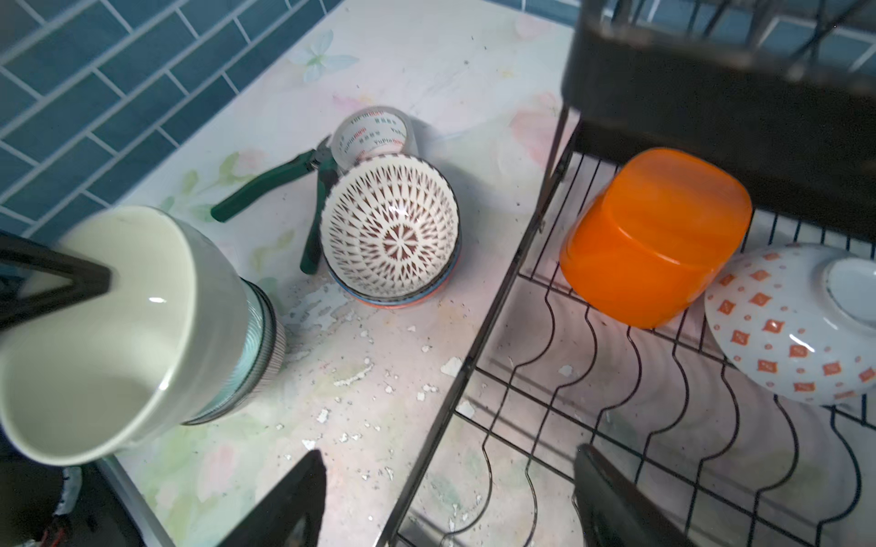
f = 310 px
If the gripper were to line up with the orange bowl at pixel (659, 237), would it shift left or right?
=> right
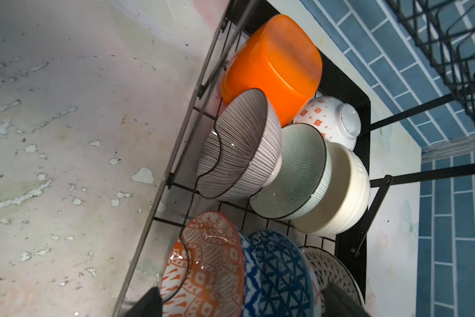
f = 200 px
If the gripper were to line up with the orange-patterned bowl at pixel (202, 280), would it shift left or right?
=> left
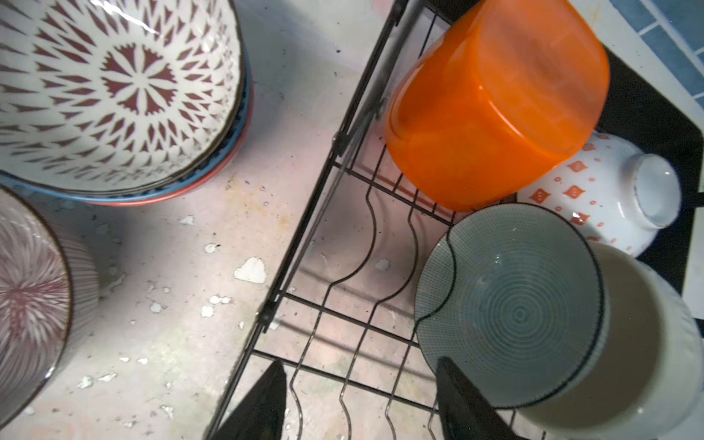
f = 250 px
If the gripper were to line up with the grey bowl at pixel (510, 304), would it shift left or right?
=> right
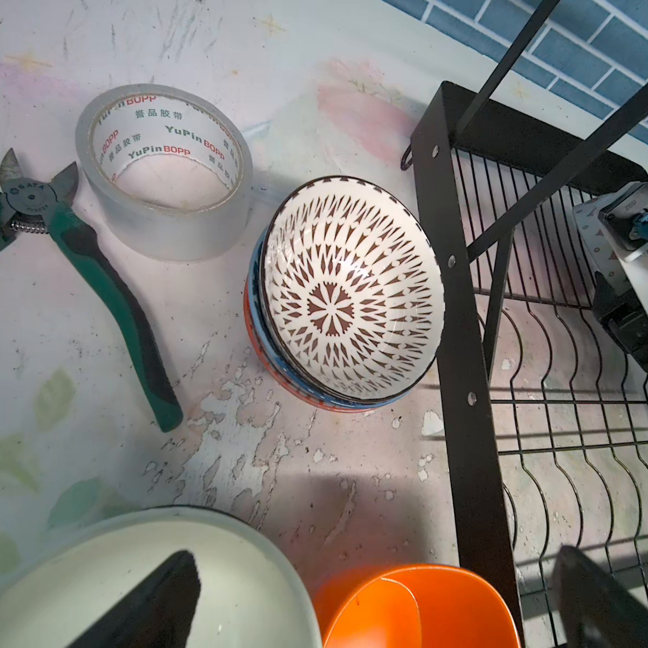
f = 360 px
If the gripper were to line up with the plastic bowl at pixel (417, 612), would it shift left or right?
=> right
